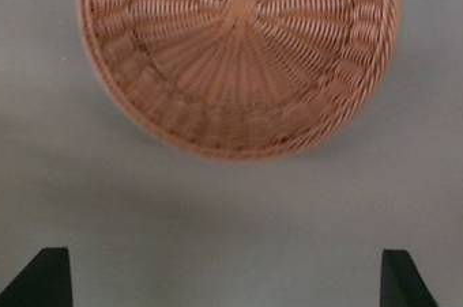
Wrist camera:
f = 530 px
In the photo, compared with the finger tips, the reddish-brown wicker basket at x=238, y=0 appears higher.
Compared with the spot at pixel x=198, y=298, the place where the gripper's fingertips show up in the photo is higher.
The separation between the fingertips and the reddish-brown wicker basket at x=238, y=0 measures 38.2 centimetres.
